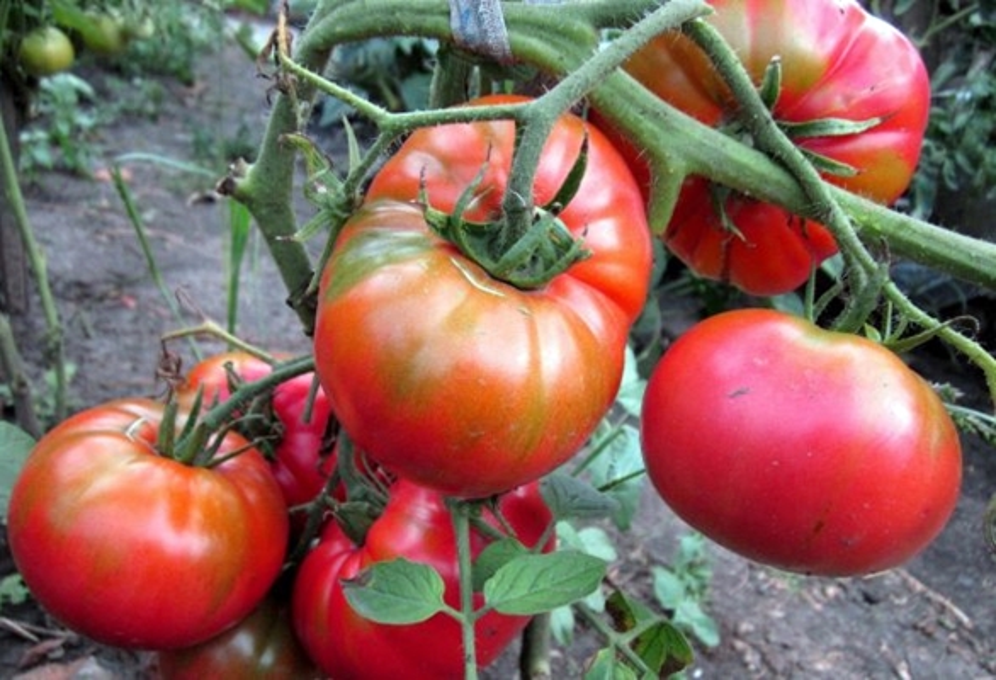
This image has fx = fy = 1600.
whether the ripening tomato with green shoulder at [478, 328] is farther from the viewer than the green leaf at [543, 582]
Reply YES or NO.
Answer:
NO
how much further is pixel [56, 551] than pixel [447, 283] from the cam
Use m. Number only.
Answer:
0.108
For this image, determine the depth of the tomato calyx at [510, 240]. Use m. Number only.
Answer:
0.414
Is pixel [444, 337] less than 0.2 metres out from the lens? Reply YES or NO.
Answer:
NO
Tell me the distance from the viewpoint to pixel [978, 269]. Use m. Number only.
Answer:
0.447
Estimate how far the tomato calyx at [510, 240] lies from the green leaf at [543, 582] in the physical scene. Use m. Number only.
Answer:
0.108
